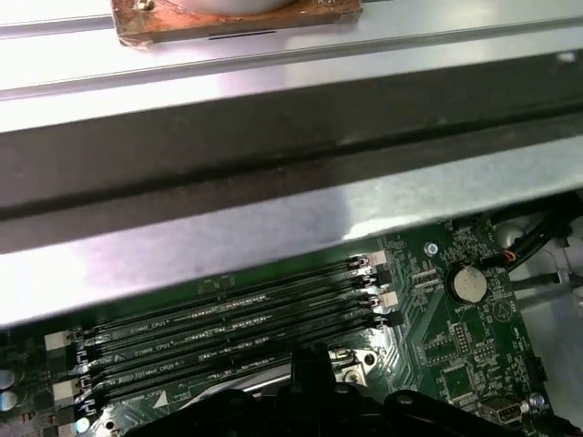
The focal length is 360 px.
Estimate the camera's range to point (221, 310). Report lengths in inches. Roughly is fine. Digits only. 7
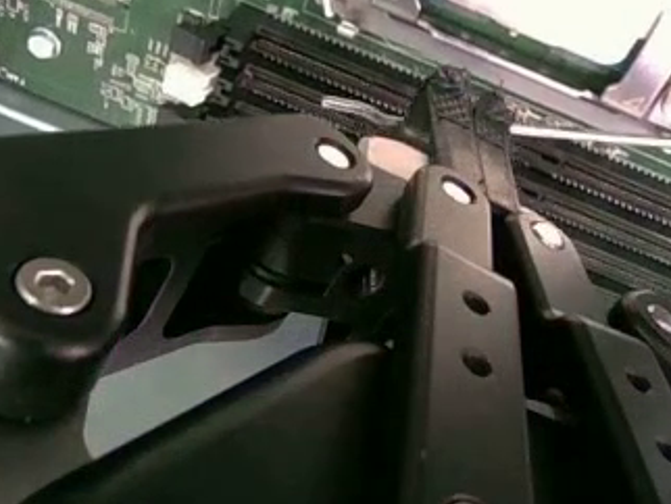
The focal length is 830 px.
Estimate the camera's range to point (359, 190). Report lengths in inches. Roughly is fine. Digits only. 4
